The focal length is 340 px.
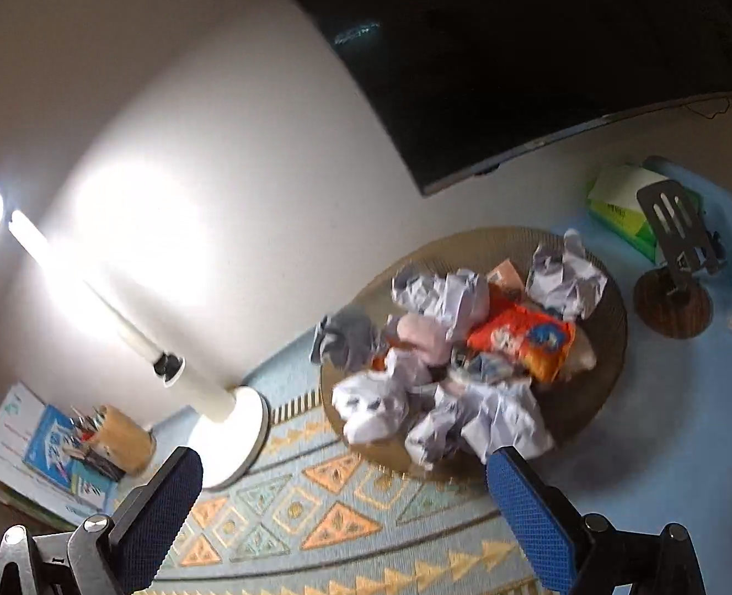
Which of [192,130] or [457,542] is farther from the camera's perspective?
[192,130]

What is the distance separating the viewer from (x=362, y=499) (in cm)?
27.0

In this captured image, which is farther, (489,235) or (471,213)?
(471,213)

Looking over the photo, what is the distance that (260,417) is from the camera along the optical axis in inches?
15.54

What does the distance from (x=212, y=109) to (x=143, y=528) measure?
367 mm

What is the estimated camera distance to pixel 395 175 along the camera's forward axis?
371 mm

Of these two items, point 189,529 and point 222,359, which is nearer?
point 189,529

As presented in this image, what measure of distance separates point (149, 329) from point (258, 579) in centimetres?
36.3

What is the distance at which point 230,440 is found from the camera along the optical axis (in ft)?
1.283

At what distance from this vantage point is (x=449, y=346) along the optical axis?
283 mm

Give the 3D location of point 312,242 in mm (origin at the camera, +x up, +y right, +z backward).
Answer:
(66, -63, -399)

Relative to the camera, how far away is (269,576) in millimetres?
237

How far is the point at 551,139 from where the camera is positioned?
24.6 centimetres

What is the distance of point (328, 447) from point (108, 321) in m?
0.301

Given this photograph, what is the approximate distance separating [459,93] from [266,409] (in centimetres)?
41.4

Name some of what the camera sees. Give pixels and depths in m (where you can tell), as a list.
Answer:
- phone stand (676,270)
- dark monitor (532,54)
- green tissue box (620,209)
- basket (609,314): 0.223 m

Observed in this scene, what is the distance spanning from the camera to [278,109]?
12.19 inches

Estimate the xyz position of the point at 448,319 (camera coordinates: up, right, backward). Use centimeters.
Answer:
(-1.7, 7.0, -28.4)
